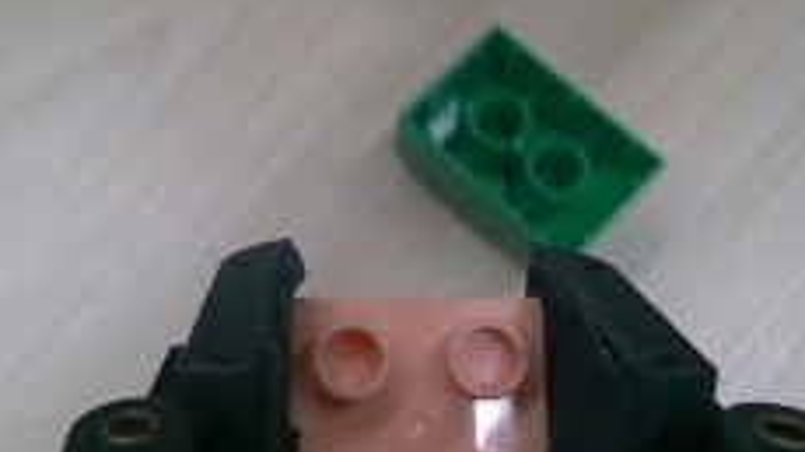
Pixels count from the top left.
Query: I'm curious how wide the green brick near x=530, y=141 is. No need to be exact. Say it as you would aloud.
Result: Five centimetres.
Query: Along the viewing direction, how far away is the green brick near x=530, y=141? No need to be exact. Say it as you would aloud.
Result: Seventeen centimetres.
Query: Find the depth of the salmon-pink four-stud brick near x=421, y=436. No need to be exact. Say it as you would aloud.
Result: Nine centimetres.
